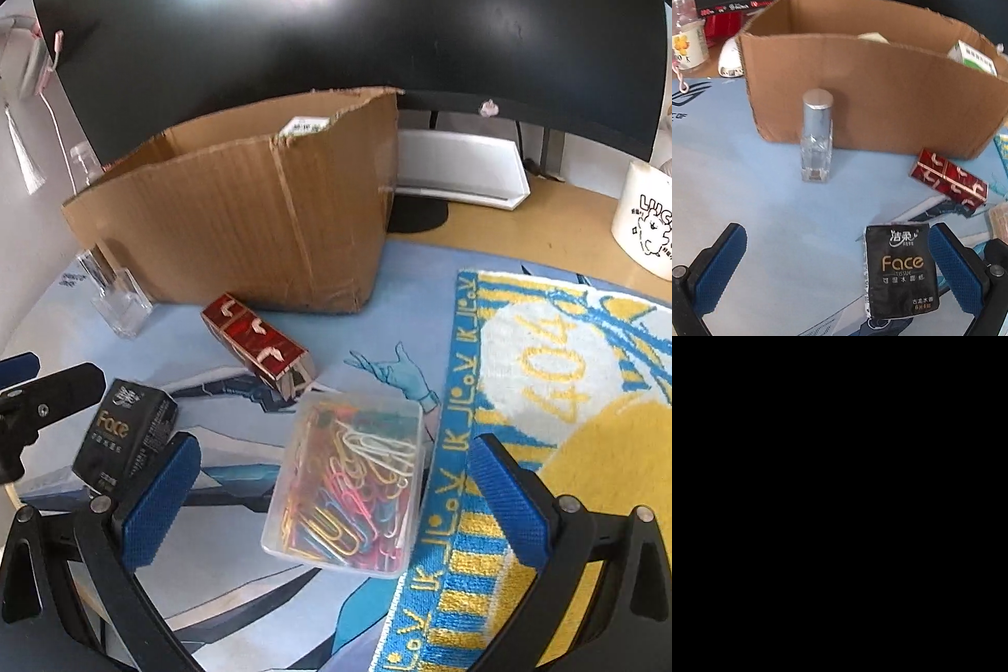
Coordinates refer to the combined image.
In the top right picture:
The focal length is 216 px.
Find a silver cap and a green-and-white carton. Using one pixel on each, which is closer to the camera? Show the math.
Silver cap: pixel (817, 115), depth ≈ 12.4 cm
Green-and-white carton: pixel (974, 57), depth ≈ 15.8 cm
Depths: 12.4 < 15.8
Answer: silver cap
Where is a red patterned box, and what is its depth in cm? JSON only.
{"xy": [949, 177], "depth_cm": 16.4}
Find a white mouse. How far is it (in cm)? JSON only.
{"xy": [729, 57], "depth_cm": 24.7}
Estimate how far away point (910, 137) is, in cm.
17.5
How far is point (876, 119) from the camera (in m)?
0.16
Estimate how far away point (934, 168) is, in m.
0.17
